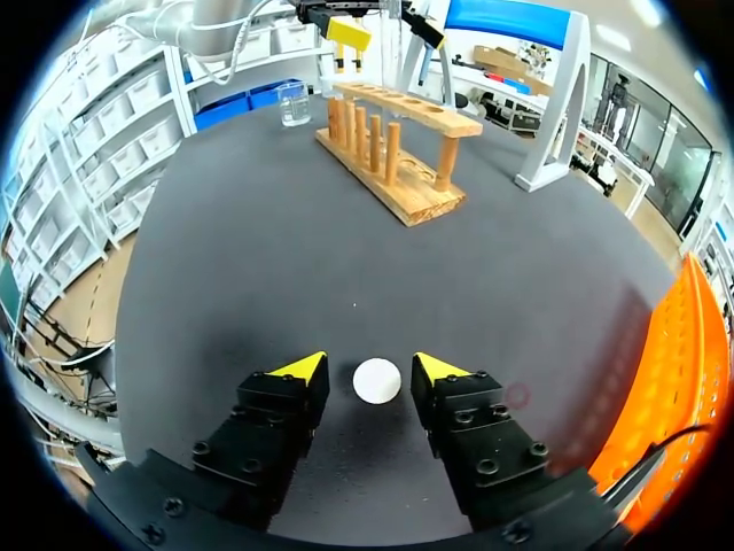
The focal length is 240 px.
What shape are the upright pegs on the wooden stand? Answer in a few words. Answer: Thin, straight cylinders
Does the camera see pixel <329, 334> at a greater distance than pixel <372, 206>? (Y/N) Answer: N
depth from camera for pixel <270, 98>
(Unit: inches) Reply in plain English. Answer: Pixel <270, 98> sits about 50.1 inches away.
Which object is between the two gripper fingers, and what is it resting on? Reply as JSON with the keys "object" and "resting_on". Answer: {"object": "small white round object", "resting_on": "dark grey tabletop"}
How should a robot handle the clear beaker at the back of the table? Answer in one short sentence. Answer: Grip it gently by its sides and keep it upright, as it could break.
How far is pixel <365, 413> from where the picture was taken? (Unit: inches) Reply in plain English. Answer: 4.4 inches from the camera.
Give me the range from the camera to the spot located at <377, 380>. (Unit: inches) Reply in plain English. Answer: I'd estimate 3.9 inches.
